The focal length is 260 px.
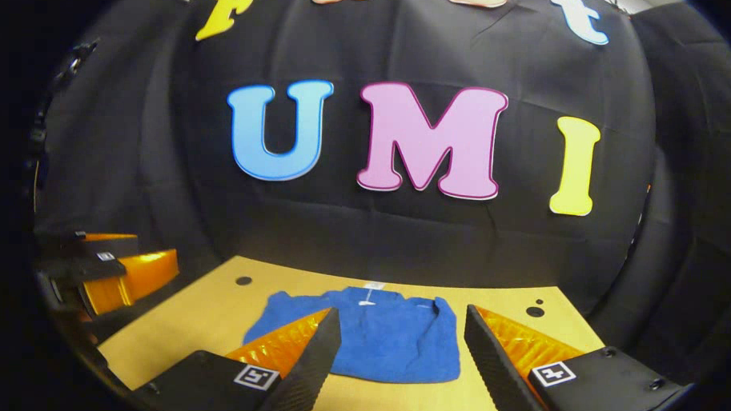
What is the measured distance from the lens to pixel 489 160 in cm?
55.8

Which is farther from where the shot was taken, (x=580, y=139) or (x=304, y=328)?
(x=580, y=139)

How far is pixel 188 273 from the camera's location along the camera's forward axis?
0.791 metres

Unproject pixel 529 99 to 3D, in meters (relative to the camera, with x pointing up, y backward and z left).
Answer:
(0.316, -0.512, -0.413)

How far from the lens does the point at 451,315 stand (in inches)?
21.20

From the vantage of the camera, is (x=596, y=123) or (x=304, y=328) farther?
(x=596, y=123)

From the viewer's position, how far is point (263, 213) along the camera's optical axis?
76.2 centimetres

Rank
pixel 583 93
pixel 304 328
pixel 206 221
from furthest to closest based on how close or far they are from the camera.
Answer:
pixel 206 221, pixel 583 93, pixel 304 328

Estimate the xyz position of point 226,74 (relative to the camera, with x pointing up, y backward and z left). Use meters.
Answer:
(0.465, -0.632, 0.460)

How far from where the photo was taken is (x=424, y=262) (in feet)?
2.313

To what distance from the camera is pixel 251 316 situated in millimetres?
555

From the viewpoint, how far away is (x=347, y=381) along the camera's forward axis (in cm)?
34.8

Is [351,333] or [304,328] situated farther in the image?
[351,333]

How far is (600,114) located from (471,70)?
429mm

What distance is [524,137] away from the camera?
0.535 m

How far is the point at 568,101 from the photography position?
0.488 metres

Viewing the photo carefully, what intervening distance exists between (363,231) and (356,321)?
0.910ft

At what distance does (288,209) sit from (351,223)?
0.194 m

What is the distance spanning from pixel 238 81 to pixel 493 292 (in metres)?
1.059

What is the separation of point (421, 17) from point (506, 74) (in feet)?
0.970

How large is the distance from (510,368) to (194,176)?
38.15 inches

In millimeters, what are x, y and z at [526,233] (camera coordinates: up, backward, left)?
(-89, -600, -436)

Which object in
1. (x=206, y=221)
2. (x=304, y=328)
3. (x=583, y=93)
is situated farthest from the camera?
(x=206, y=221)
